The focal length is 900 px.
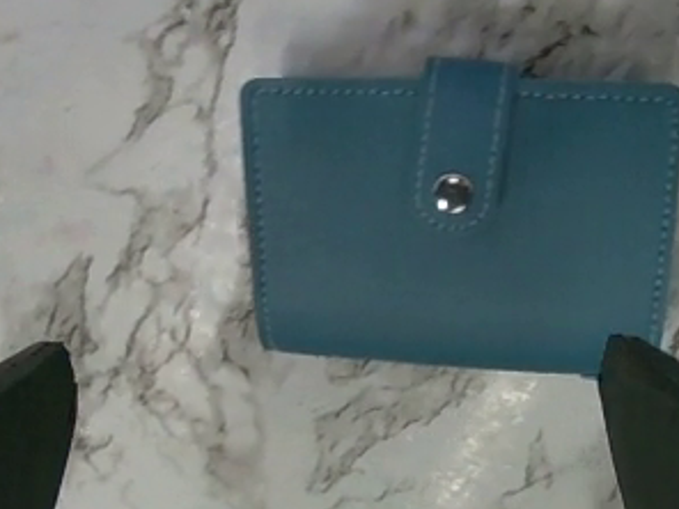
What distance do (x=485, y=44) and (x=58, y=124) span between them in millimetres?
119

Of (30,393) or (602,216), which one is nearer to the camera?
(30,393)

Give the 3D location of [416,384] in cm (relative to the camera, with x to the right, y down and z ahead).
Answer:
(2.2, 3.8, 26.2)

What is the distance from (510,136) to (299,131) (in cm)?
5.0

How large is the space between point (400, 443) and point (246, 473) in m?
0.051

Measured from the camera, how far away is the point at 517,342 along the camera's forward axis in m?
0.227

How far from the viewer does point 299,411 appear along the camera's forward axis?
0.273m

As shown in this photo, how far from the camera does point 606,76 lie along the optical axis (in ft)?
0.720

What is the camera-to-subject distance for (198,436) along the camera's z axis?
28.4 centimetres

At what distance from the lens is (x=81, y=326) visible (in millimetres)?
276

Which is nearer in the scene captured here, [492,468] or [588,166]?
[588,166]

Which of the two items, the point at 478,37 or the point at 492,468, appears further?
the point at 492,468

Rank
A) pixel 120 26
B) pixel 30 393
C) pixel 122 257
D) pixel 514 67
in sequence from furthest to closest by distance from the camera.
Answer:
1. pixel 122 257
2. pixel 120 26
3. pixel 514 67
4. pixel 30 393

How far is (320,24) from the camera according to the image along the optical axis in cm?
22.8

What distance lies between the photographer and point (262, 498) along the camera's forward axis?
28.8 centimetres

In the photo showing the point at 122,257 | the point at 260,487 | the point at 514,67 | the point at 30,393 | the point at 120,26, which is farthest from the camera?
the point at 260,487

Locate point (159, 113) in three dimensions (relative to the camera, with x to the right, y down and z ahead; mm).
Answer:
(-49, -38, 245)

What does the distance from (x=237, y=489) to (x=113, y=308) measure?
0.070 m

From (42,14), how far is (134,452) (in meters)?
0.137

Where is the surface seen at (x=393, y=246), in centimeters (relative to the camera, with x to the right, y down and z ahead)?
(1.3, -0.2, 22.2)

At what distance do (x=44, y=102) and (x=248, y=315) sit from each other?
8.2 centimetres

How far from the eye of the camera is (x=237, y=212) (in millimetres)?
252

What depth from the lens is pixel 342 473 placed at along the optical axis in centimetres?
27.9
